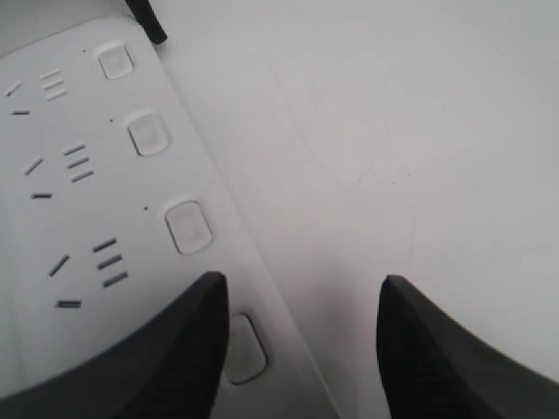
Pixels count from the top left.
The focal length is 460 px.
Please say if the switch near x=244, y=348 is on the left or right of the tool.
Left
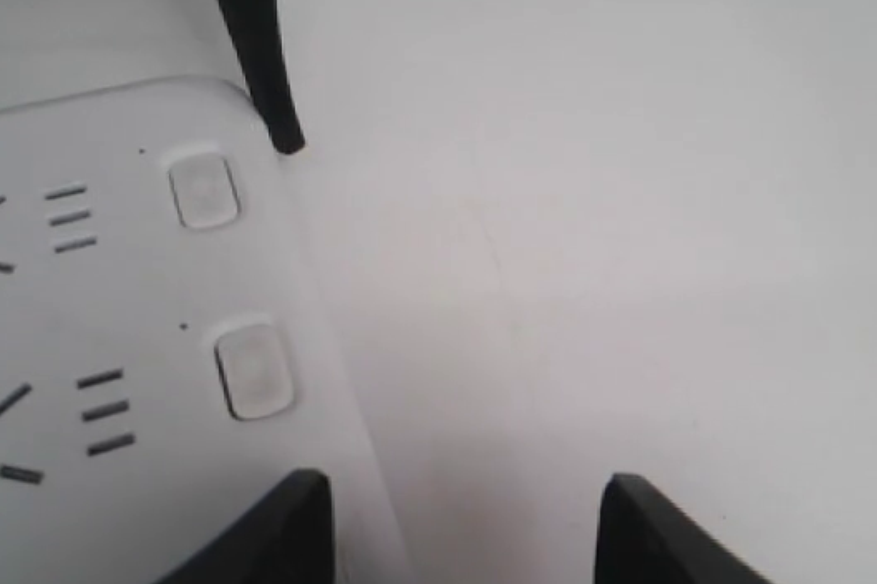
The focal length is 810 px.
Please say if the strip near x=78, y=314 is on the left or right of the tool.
Left
